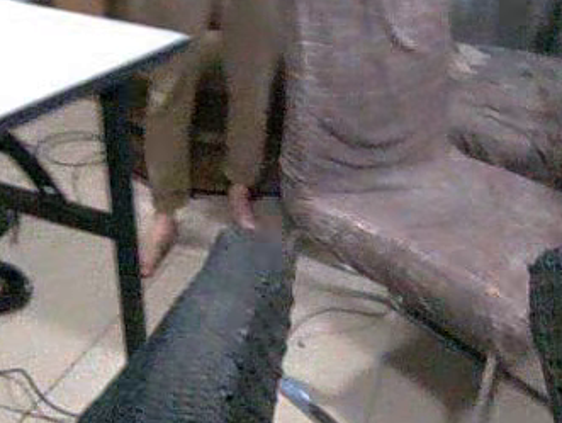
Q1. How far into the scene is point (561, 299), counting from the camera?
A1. 8.9 centimeters

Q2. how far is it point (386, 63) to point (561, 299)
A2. 101.8 centimeters

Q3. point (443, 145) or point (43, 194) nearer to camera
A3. point (43, 194)

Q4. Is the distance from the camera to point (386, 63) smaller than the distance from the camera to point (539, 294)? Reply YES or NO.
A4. NO

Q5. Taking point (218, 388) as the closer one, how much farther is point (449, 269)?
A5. 80.6 centimeters

